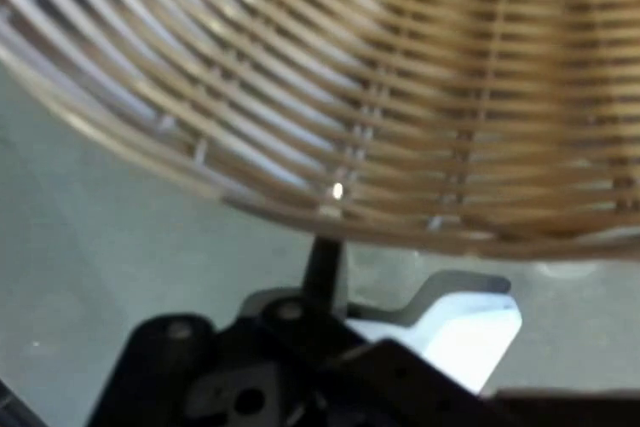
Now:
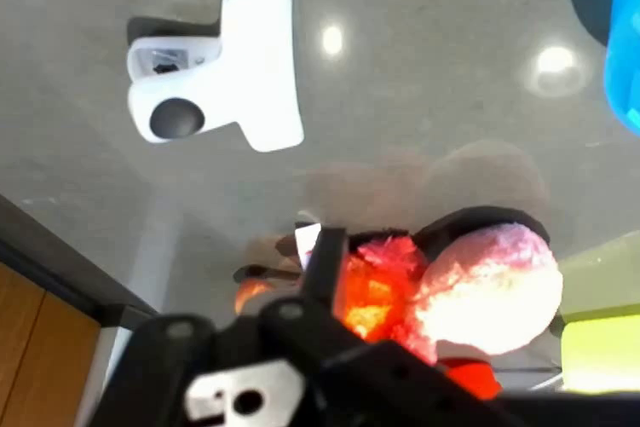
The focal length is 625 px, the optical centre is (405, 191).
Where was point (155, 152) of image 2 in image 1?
hidden
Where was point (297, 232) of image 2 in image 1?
out of view
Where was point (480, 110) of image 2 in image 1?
out of view
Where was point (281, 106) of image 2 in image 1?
hidden
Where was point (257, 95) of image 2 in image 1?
hidden
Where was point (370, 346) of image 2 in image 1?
on the gripper
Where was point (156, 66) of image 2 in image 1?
hidden
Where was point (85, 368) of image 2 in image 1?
out of view
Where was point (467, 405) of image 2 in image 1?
on the gripper
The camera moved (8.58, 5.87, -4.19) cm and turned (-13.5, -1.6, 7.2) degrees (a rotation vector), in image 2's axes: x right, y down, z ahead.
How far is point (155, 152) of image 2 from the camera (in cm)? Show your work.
Same point in image 1: hidden, so can't triangulate
Depth by eye: about 33.9 cm
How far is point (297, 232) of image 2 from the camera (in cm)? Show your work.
Same point in image 1: out of view, so can't triangulate
Depth by eye: about 39.9 cm
